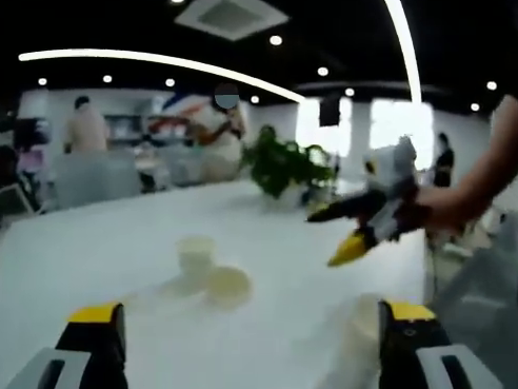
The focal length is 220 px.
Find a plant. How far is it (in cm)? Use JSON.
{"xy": [280, 166], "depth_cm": 80.0}
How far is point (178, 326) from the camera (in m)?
0.286
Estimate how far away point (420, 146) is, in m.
3.646
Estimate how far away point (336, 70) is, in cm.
379.8
